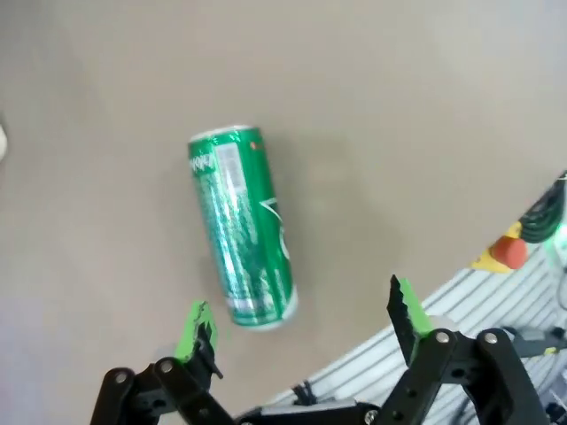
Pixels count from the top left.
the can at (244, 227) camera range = 0.20 m
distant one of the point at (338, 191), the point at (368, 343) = The point at (368, 343)
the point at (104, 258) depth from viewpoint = 0.24 m
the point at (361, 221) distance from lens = 0.25 m
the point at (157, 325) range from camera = 0.26 m
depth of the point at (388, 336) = 0.42 m
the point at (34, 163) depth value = 0.23 m
